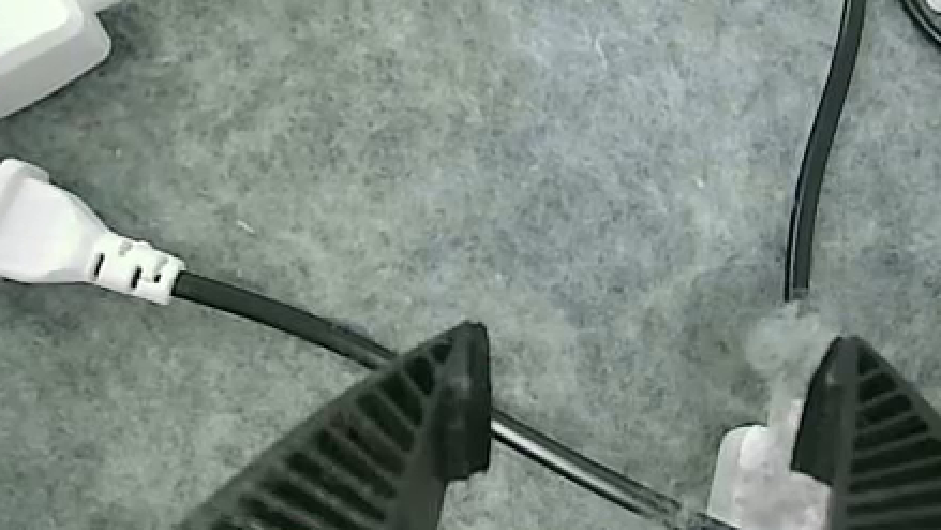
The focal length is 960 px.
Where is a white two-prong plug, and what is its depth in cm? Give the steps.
Location: (28, 234)
Endpoints: (37, 283), (50, 183)
Size in pixels = √((50 − 37)² + (283 − 183)²) = 101 px
Actual size ≈ 1.9 cm
Depth = focal length × actual size ÷ size in pixels = 960 × 1.9 ÷ 101 = 18.1 cm
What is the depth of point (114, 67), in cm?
20.4
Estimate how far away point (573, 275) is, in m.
0.20
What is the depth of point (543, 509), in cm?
19.6
